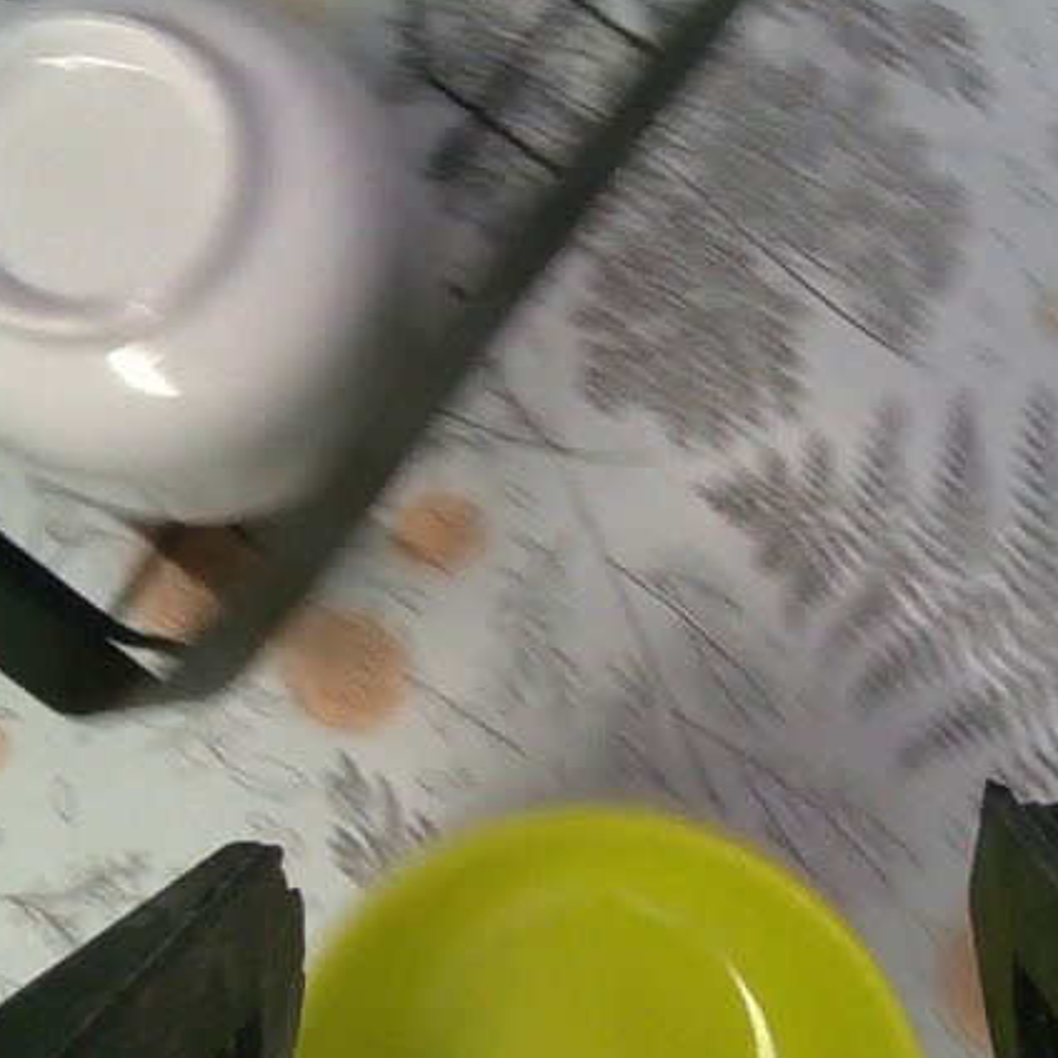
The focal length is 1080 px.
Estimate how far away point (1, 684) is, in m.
0.254
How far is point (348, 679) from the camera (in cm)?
25.5
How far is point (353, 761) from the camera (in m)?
0.253
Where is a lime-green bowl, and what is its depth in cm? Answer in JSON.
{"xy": [594, 964], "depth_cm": 21.7}
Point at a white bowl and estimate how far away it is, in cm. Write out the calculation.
Position in the image: (138, 196)
Endpoints: (26, 458), (271, 10)
Size in the image = sqrt((271 - 26)^2 + (458 - 10)^2) = 511 px
Actual size ≈ 9.6 cm
Distance from the camera = focal length * actual size / size in the image = 1080 * 9.6 / 511 = 20.3 cm
